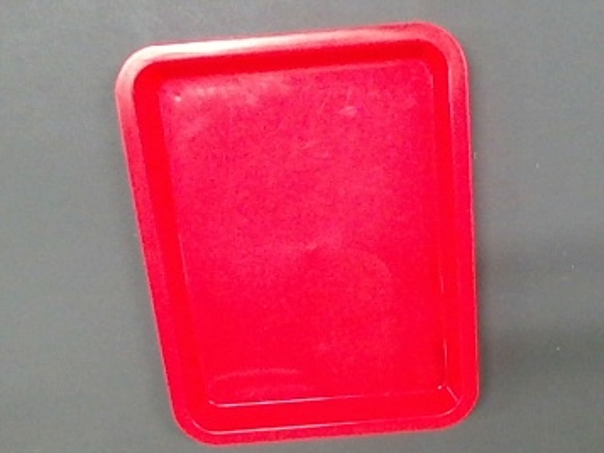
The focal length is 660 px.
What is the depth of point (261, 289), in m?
0.563
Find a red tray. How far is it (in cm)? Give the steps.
Pixel: (302, 185)
Edges: (288, 36), (319, 435)
Span in the image = √((319 − 288)² + (435 − 36)²) = 400 px
Physical span ≈ 33.2 cm
Depth = focal length × physical span ÷ span in the image = 660 × 33.2 ÷ 400 = 54.8 cm
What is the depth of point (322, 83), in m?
0.515
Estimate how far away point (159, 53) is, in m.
0.490
